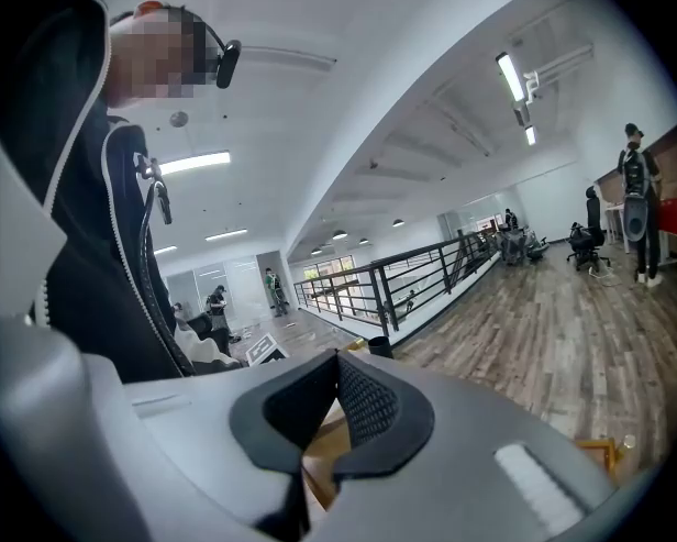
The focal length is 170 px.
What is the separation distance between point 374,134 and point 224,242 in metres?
5.68

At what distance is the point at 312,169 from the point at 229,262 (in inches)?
174.70

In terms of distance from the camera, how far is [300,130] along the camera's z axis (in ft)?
7.62

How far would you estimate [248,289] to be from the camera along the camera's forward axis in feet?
17.32

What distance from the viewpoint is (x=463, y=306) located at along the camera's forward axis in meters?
2.14

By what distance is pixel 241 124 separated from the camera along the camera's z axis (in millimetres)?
1850

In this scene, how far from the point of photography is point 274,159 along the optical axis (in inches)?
115.04

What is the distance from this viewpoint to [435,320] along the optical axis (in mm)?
2084

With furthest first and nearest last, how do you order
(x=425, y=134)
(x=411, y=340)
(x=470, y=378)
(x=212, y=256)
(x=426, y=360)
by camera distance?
(x=212, y=256)
(x=425, y=134)
(x=411, y=340)
(x=426, y=360)
(x=470, y=378)

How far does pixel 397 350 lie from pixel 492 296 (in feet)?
6.01

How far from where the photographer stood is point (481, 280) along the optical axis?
284.1 cm

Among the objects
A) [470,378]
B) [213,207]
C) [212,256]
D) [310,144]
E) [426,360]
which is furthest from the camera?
[212,256]

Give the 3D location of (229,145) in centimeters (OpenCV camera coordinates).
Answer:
(-192.6, -218.9, 216.1)

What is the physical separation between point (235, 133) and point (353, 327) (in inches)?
146.94

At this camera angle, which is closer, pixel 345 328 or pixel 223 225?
pixel 345 328

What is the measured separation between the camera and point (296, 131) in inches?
91.65

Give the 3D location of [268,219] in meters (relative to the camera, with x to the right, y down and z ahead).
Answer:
(-2.488, -1.835, 5.494)

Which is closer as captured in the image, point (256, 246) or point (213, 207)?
point (213, 207)

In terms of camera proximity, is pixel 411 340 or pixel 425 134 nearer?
pixel 411 340

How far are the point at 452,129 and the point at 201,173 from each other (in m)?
5.52

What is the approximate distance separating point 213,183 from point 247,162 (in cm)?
103.0

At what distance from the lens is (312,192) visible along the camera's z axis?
2.70 metres

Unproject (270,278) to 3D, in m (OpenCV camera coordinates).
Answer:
(-2.268, 0.263, 5.331)
